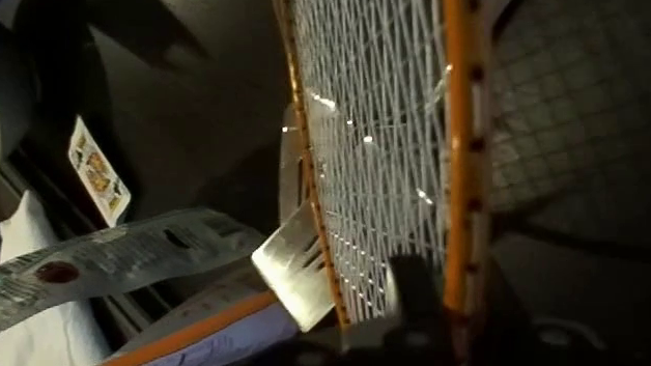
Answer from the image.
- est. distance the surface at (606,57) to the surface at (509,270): 11.0 centimeters
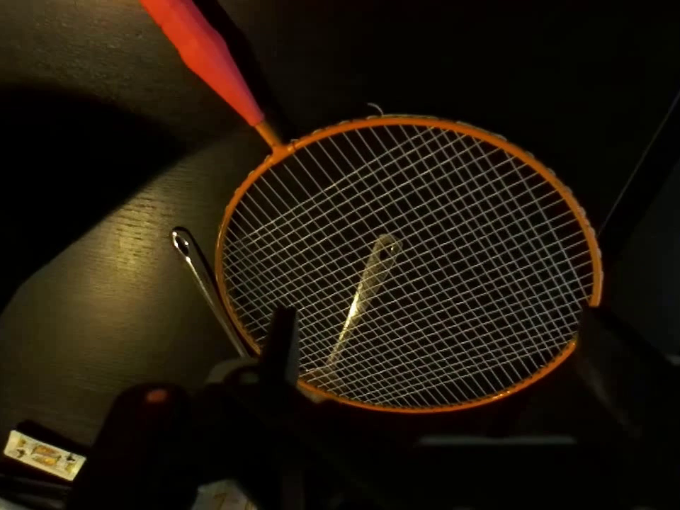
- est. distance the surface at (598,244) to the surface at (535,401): 18.0 centimeters
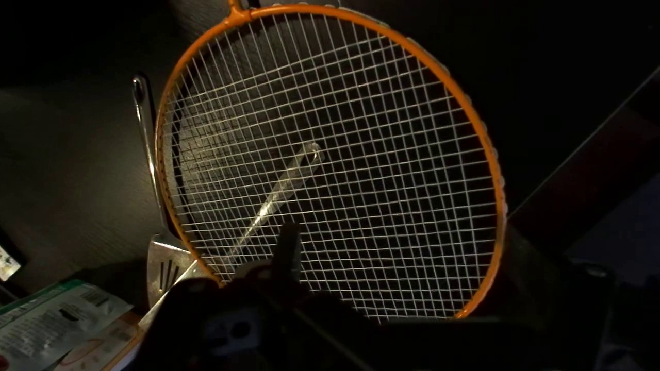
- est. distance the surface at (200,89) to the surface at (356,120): 13.6 centimeters
